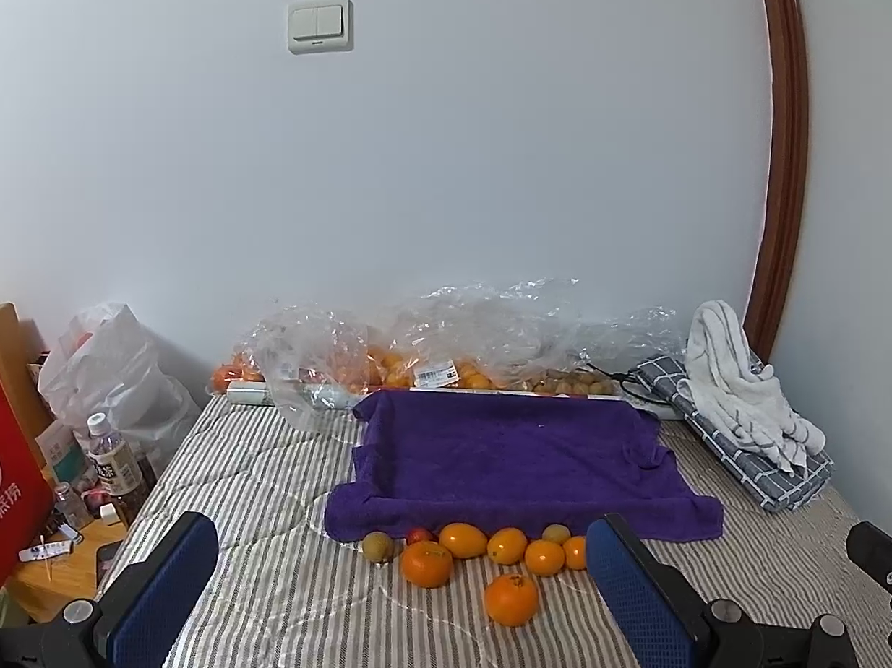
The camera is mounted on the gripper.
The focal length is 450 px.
<question>how far is the purple towel at pixel [487, 460] from the large orange at pixel [427, 564] in real life
Round it.</question>
<answer>I get 18 centimetres.</answer>
<question>What's the actual width across the large orange at pixel [427, 564]? Round it.</question>
<answer>Somewhere near 4 centimetres.</answer>
<question>Compare the purple towel at pixel [487, 460] with the yellow-green fruit at pixel [379, 548]: which one is closer to the camera?</question>
<answer>I'd say the yellow-green fruit.</answer>
